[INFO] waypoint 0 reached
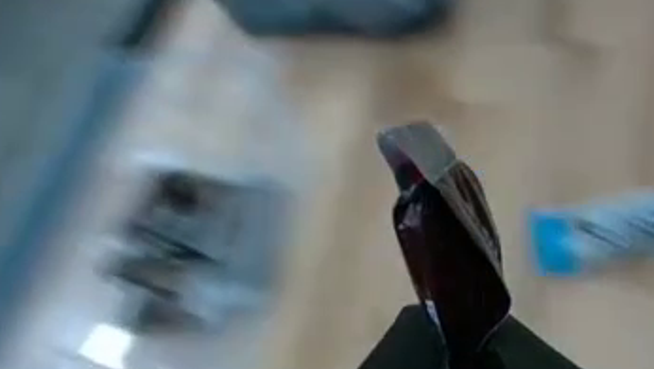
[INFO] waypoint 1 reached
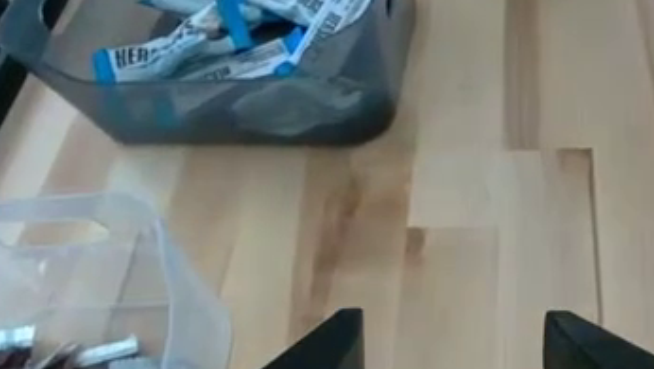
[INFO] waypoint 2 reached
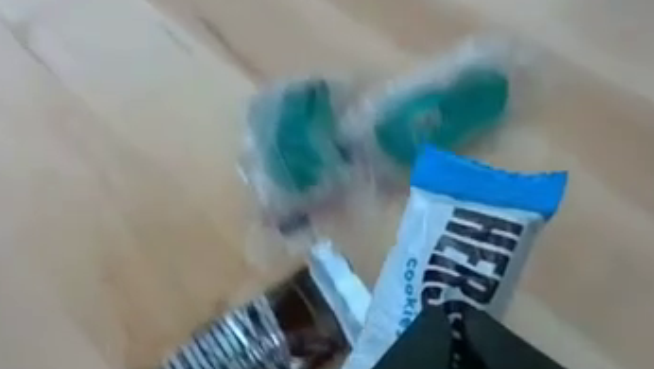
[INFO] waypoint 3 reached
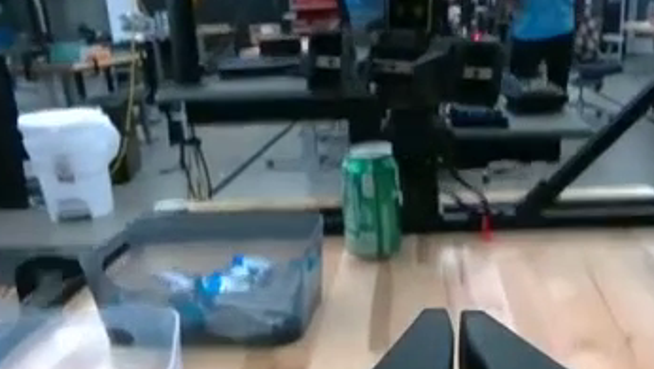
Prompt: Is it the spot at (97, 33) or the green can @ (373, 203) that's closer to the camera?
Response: The green can @ (373, 203), I think.

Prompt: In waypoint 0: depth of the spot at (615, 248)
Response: Estimated at 0.281 metres.

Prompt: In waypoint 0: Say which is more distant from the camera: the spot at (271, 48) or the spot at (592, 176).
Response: My answer is the spot at (271, 48).

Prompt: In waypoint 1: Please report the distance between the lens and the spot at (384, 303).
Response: 0.272 metres, roughly.

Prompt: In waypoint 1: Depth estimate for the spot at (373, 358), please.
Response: Approximately 0.259 metres.

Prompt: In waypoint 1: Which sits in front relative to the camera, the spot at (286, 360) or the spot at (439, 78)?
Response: It looks like the spot at (286, 360) is nearer.

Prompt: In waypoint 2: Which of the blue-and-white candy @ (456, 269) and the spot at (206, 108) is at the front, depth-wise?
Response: The blue-and-white candy @ (456, 269) is in front.

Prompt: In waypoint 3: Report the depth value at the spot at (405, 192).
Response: About 0.758 metres.

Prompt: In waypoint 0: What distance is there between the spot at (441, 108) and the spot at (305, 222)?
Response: ~0.109 metres

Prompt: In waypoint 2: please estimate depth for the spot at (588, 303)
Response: That's 0.150 metres.

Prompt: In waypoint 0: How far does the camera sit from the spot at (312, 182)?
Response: I'd estimate 0.389 metres.

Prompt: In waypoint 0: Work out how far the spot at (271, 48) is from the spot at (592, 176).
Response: It's about 0.262 metres.

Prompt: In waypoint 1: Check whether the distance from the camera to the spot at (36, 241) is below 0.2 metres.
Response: No

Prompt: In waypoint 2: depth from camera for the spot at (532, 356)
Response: Roughly 0.081 metres.

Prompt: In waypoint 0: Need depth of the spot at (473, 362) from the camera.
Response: The camera is 0.086 metres from the spot at (473, 362).

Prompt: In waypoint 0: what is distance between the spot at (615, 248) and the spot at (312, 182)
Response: Roughly 0.185 metres in a straight line.

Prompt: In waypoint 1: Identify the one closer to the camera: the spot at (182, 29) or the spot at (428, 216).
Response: The spot at (428, 216), I think.

